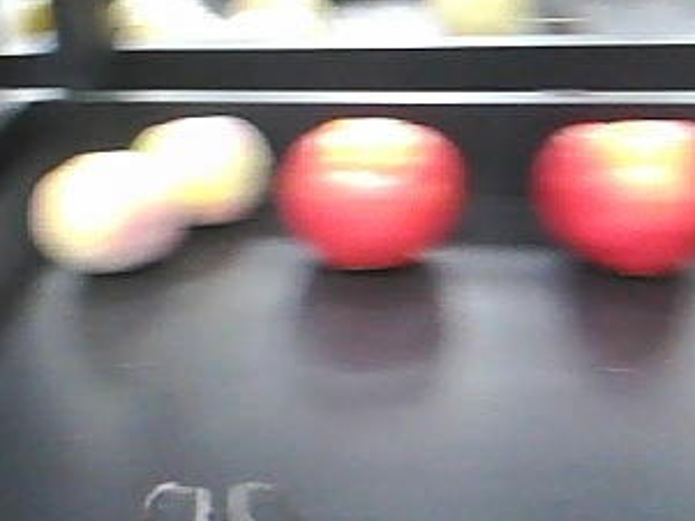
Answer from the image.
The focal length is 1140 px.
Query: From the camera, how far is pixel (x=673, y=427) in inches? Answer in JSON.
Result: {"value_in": 23}
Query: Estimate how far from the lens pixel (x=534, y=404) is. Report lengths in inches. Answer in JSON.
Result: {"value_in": 24}
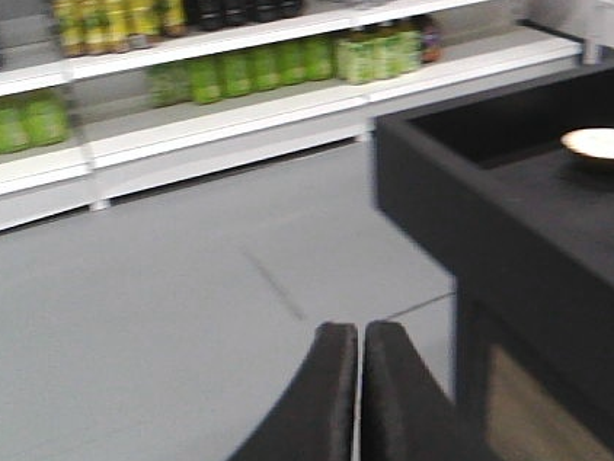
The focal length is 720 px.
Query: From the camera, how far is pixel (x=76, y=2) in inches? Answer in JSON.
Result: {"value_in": 85}
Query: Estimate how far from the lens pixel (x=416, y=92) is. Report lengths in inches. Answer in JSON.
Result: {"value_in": 101}
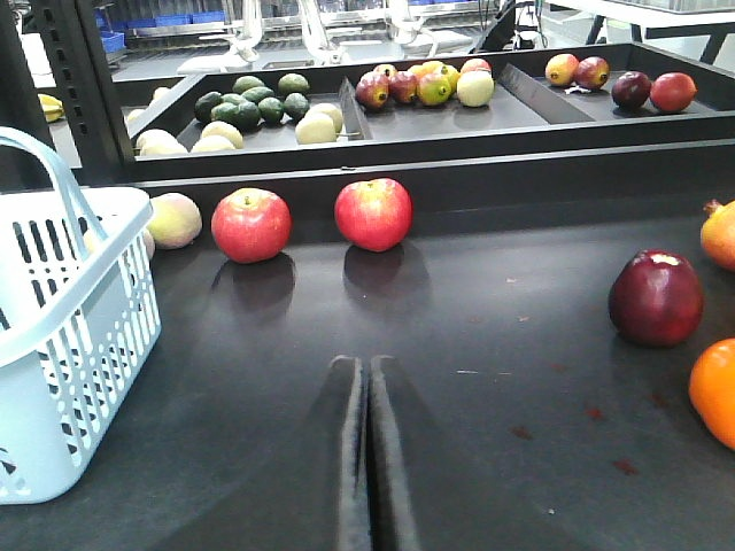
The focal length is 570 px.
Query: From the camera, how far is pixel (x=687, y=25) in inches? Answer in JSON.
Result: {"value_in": 72}
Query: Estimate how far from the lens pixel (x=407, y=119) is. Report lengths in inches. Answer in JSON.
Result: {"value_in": 50}
